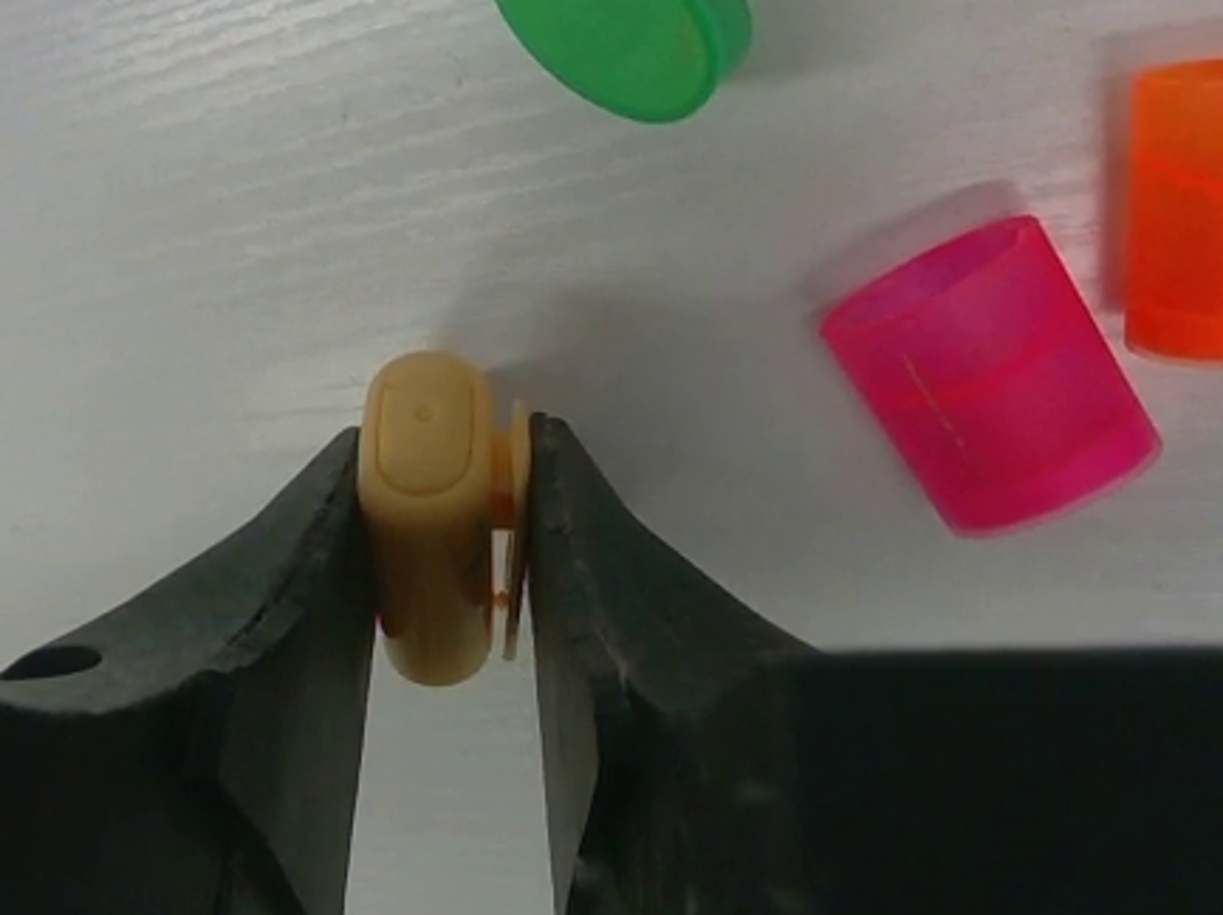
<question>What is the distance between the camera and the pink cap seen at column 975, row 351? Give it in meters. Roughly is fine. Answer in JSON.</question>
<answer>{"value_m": 0.12}</answer>
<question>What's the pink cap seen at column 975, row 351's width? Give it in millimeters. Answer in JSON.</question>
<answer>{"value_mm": 25}</answer>
